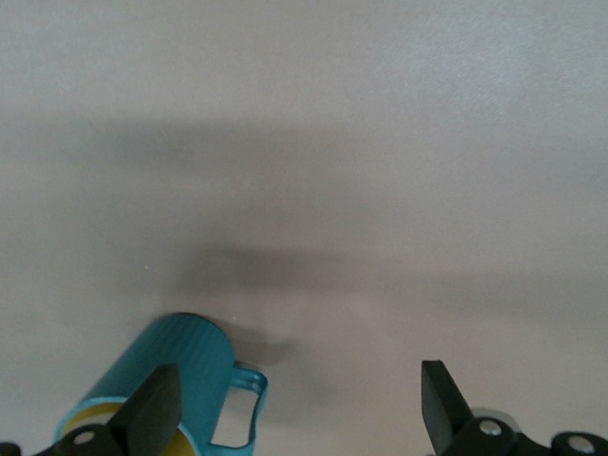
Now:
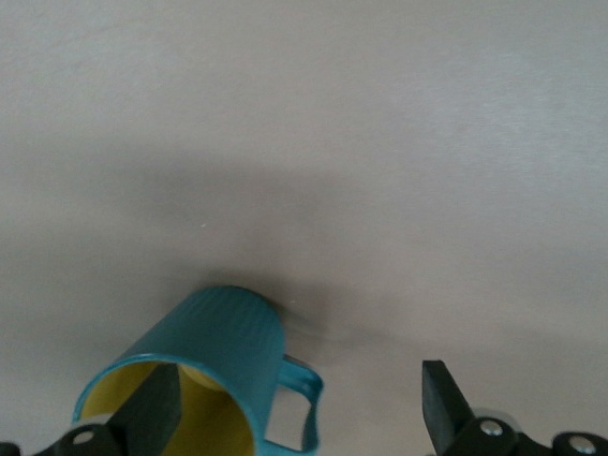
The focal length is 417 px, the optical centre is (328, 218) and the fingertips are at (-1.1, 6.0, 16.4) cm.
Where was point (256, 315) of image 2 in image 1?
[200, 338]
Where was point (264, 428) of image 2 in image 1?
[210, 435]
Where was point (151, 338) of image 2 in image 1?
[109, 379]
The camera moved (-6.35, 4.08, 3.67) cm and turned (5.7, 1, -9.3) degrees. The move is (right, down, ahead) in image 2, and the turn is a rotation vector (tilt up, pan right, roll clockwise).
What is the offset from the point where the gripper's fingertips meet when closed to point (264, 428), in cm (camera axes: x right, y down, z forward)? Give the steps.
Match in image 1: (210, 435)
Lens distortion: small
With the camera's turn undone = (210, 435) rotated by (-5.7, -1, 9.3) degrees = (156, 468)
Disparity in x = 156 - 264 = -108 px
Pixels from centre = 156 - 328 = -172 px
Depth = (focal length * move right - pixels from centre * move ahead) / disparity = (417 * (-6.35) - (-172) * 3.67) / (-108) = (-2647.95 - (-631.24)) / (-108) = -2016.71 / (-108) = 18.7 cm
Right of the camera = (x - centre x) * depth / focal length = (264 - 328) * 18.7 / 417 = -2.9 cm
Down from the camera = (y - centre y) * depth / focal length = (428 - 218) * 18.7 / 417 = 9.4 cm
From the fingertips = (right, down, depth) - fingertips = (-2.9, 9.4, 18.7) - (-1.1, 6.0, 16.4) = (-1.8, 3.4, 2.3) cm
If I closed now, would that point be between the fingertips? no
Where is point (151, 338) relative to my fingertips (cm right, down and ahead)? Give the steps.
Match in image 1: (109, 379)
Lens distortion: small
With the camera's turn undone = (109, 379) rotated by (-5.7, -1, 9.3) degrees = (63, 390)
Disparity in x = 63 - 151 = -88 px
Pixels from centre = 63 - 328 = -265 px
Depth = (focal length * move right - pixels from centre * move ahead) / disparity = (417 * (-6.35) - (-265) * 3.67) / (-88) = (-2647.95 - (-972.55)) / (-88) = -1675.4 / (-88) = 19.0 cm
Right of the camera = (x - centre x) * depth / focal length = (151 - 328) * 19.0 / 417 = -8.1 cm
Down from the camera = (y - centre y) * depth / focal length = (338 - 218) * 19.0 / 417 = 5.5 cm
From the fingertips = (right, down, depth) - fingertips = (-8.1, 5.5, 19.0) - (-1.1, 6.0, 16.4) = (-7.0, -0.5, 2.6) cm
If I closed now, would that point be between the fingertips? no
